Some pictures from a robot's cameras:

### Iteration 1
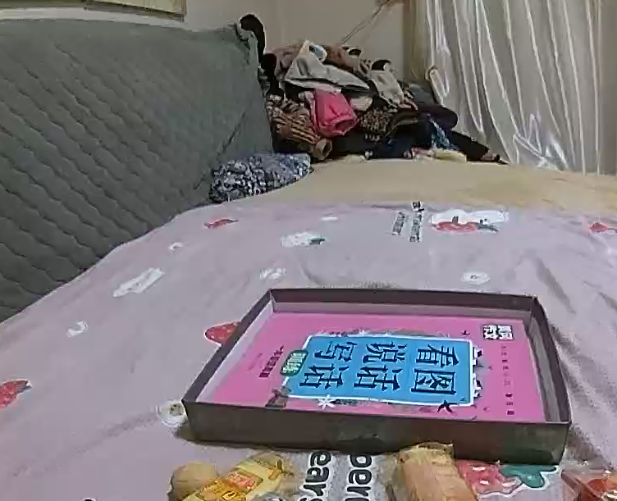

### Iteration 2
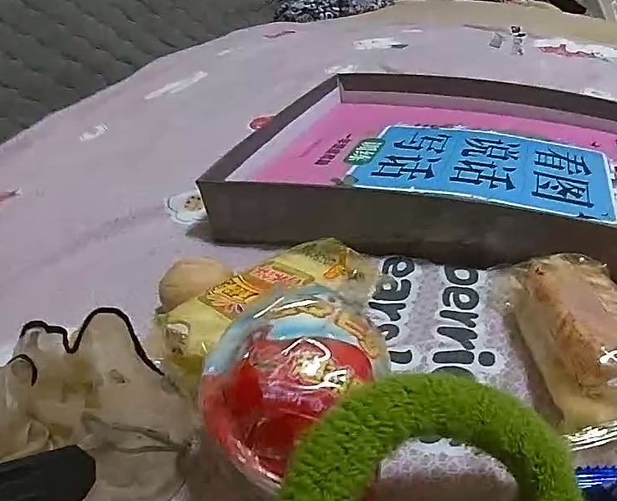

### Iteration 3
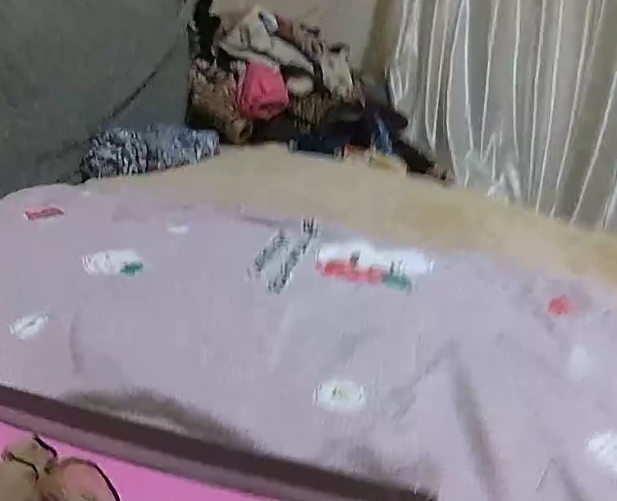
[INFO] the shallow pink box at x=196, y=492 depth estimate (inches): 10
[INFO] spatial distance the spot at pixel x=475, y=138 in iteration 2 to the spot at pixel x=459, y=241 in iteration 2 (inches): 6
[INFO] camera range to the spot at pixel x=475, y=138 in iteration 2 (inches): 14
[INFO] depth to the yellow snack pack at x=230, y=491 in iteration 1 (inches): 11
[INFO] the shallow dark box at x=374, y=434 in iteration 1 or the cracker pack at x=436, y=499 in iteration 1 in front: cracker pack
